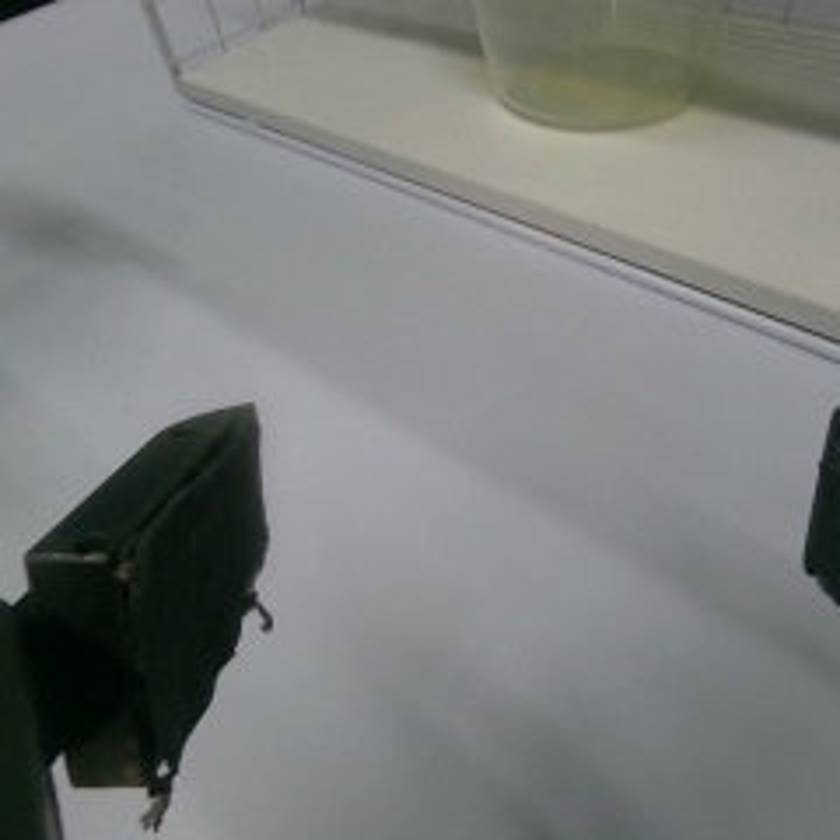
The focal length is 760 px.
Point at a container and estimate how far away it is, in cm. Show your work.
Position in the image: (593, 61)
Opposite edges: (488, 64), (694, 64)
Span in pixels = 694 - 488 = 206 px
Physical span: about 7.1 cm
Depth = focal length * physical span / span in pixels = 760 * 7.1 / 206 = 26.2 cm
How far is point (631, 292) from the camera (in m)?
0.228
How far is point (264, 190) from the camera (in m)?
0.293
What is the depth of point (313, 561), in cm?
17.7
